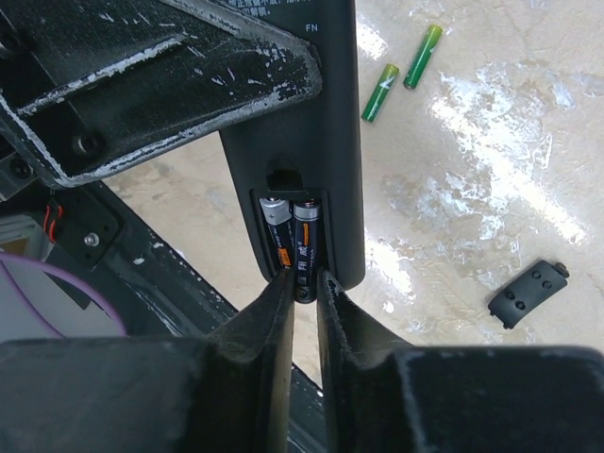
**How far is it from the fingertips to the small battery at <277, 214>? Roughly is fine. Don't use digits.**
three centimetres

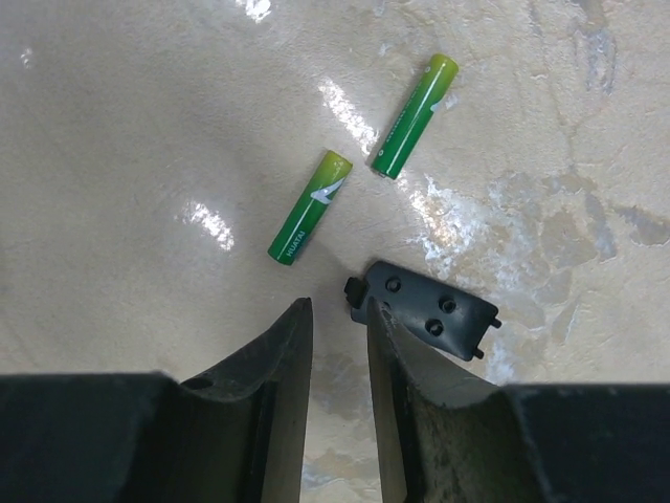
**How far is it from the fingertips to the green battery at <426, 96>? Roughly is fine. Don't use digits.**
eight centimetres

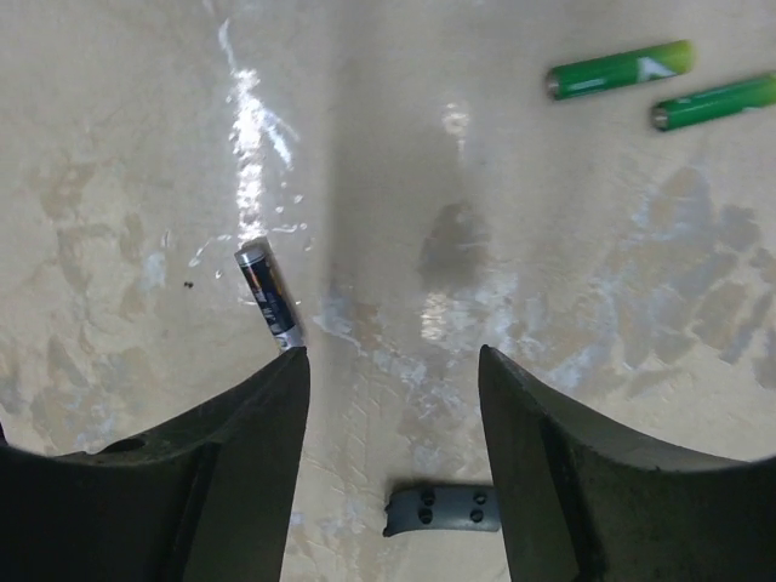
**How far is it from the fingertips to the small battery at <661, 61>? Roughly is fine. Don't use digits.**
twelve centimetres

